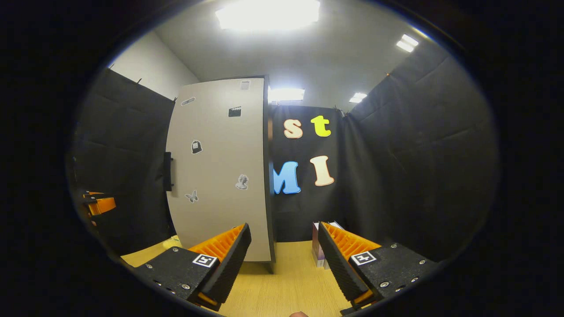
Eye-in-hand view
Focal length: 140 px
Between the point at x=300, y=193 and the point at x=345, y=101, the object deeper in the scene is the point at x=345, y=101.
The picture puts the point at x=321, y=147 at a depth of 4.0 feet.
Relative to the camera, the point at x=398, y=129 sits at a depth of 2.0 feet.
